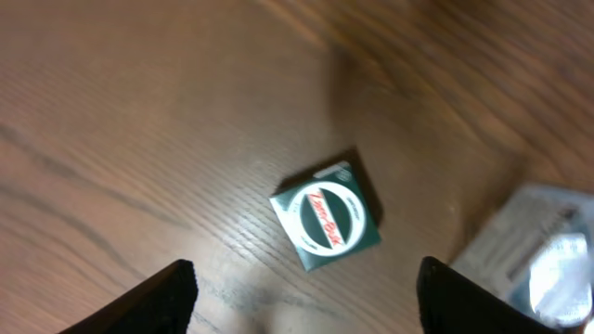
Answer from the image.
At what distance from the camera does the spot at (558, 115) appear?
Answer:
About 220 millimeters.
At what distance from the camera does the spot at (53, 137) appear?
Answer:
About 257 millimeters.
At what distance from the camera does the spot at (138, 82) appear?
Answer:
About 243 millimeters.
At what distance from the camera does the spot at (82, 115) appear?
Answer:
About 252 millimeters.
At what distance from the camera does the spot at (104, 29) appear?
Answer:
About 239 millimeters.
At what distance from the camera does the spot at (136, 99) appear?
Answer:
About 245 millimeters.
